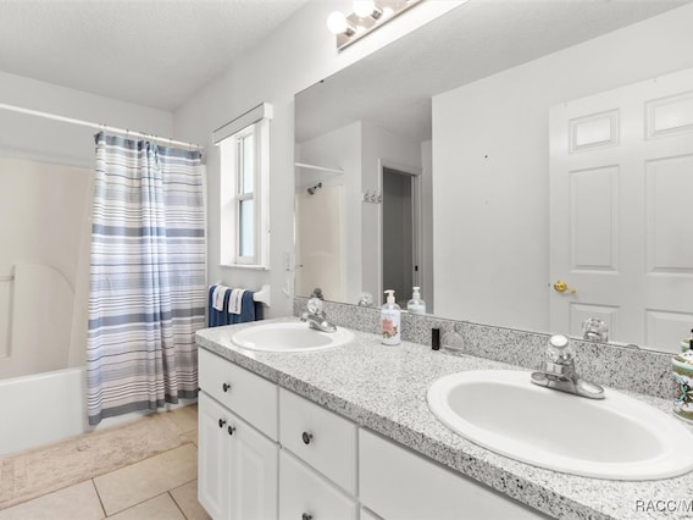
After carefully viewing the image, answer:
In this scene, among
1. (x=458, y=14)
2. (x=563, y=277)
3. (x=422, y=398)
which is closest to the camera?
(x=422, y=398)

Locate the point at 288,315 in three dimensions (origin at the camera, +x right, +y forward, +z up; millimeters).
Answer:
(-314, 1919, -298)

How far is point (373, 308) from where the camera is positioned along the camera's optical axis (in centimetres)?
151

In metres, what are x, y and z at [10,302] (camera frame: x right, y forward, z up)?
(-2.36, 2.44, -0.30)

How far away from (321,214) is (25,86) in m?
2.55

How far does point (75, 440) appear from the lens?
2.09m

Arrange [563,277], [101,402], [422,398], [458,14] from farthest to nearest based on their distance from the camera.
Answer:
1. [101,402]
2. [458,14]
3. [563,277]
4. [422,398]

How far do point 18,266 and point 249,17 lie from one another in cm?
232

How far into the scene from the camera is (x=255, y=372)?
1133mm

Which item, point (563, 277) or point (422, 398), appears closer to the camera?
point (422, 398)

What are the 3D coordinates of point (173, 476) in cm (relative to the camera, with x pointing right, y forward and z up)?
(-88, 180, -111)

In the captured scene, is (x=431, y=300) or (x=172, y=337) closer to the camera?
(x=431, y=300)

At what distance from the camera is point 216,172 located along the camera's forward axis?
102 inches

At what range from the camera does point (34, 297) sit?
8.27 feet

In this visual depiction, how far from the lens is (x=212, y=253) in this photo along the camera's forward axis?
105 inches

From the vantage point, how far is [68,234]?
8.79 ft

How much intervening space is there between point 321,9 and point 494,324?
5.37 ft

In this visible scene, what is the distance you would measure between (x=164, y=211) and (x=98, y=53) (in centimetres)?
105

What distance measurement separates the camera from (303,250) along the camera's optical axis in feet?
6.05

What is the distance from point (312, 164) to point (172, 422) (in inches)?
75.6

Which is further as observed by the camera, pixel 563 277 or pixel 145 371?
pixel 145 371

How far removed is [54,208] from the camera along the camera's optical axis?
2612mm

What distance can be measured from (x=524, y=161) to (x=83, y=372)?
262 centimetres
